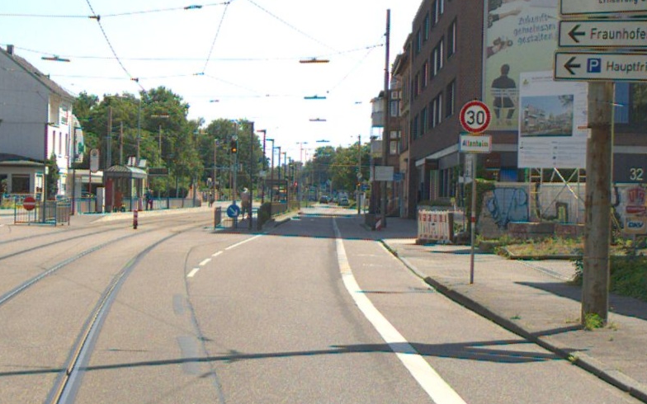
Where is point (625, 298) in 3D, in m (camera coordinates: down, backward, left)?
(1.46, -21.26, -4.76)

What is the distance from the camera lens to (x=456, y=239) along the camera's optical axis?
47261 mm

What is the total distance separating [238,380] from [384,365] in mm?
1965

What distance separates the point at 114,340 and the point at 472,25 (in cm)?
5154

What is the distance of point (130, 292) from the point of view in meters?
20.7

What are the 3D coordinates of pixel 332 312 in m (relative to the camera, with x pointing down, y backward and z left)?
(1.46, -18.61, -0.12)

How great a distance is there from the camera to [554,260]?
114 ft

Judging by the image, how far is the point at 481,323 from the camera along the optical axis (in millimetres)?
17843

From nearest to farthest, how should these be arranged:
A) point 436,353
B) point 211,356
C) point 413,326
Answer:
point 211,356 → point 436,353 → point 413,326

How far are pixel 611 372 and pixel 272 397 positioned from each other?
3.73m

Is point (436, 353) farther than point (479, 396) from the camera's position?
Yes

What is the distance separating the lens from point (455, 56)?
65226 millimetres

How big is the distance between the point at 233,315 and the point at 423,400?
720 centimetres

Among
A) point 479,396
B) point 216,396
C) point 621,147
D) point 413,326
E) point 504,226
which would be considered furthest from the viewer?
point 621,147

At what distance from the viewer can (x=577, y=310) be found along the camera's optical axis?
19063 millimetres

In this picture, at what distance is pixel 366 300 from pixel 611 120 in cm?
4468

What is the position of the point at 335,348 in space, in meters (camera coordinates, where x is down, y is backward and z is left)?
(1.45, -13.85, -0.12)

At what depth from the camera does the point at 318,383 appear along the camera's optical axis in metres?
11.2

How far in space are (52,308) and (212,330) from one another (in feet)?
10.2

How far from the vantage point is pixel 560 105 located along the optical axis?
43.1 meters

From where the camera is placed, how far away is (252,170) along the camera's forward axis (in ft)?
200

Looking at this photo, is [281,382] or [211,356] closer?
[281,382]
